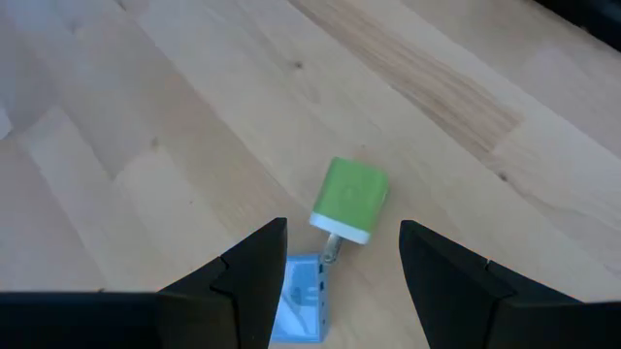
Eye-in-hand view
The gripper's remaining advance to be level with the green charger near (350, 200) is 0.05 m.
